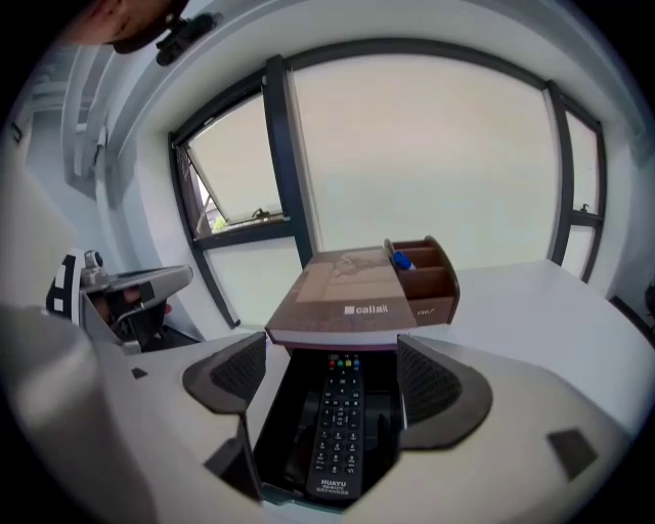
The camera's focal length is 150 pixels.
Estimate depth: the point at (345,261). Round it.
0.30 metres, roughly.
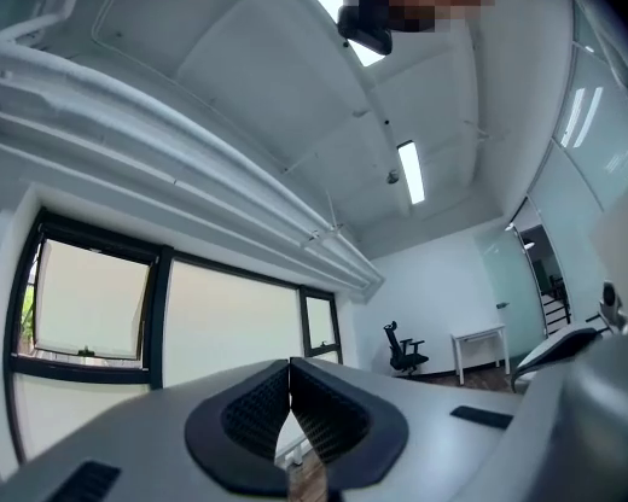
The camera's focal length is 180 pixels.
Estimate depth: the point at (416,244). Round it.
3.57 metres, roughly.
